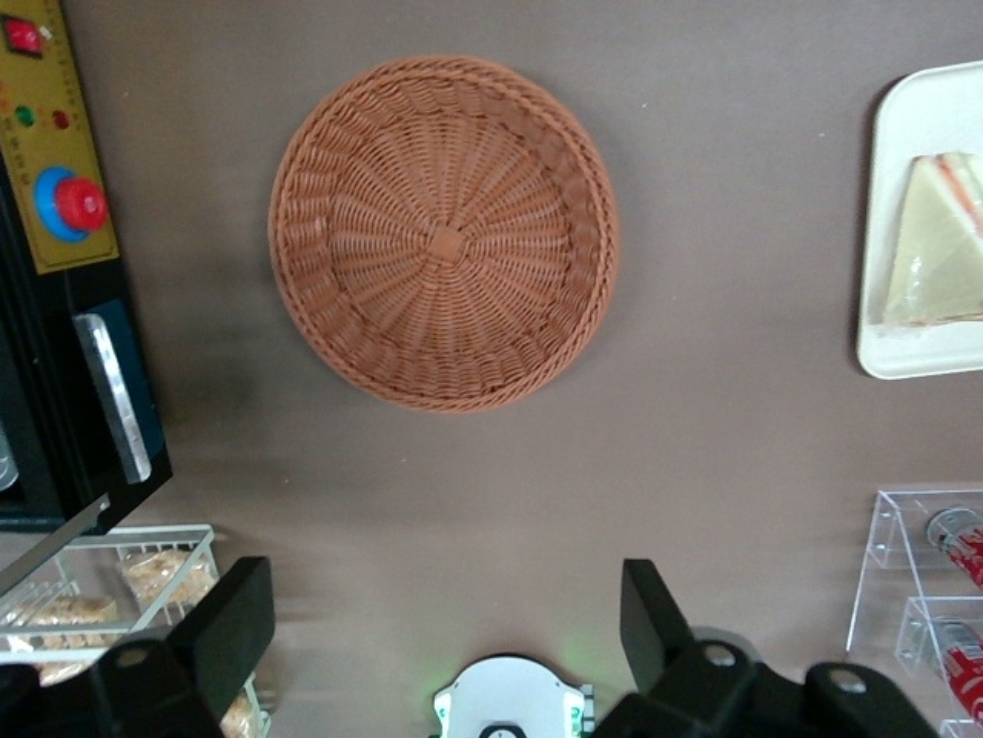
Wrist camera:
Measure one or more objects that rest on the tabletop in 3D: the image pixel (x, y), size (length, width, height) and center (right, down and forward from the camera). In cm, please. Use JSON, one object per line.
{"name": "round wicker basket", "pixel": [443, 231], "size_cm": [28.2, 28.2, 6.0], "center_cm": [-4.0, -10.7, 52.1]}

